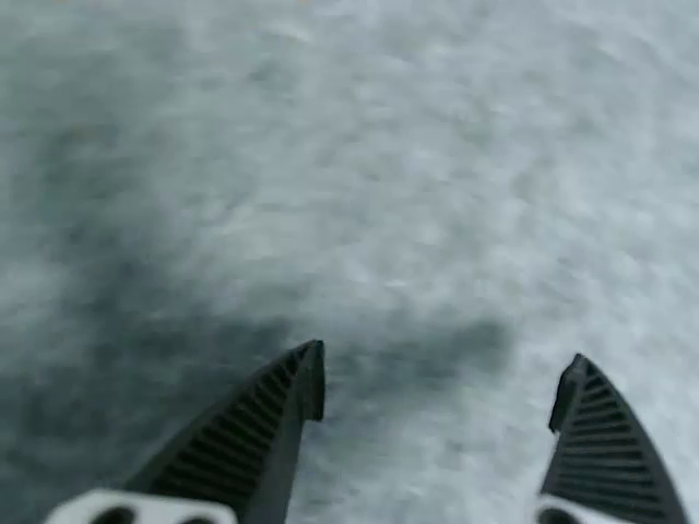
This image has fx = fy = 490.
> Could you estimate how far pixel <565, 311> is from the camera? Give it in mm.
137
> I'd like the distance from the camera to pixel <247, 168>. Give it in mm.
143
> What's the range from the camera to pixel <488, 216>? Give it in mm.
141
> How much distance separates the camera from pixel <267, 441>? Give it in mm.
92
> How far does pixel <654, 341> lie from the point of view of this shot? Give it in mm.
136
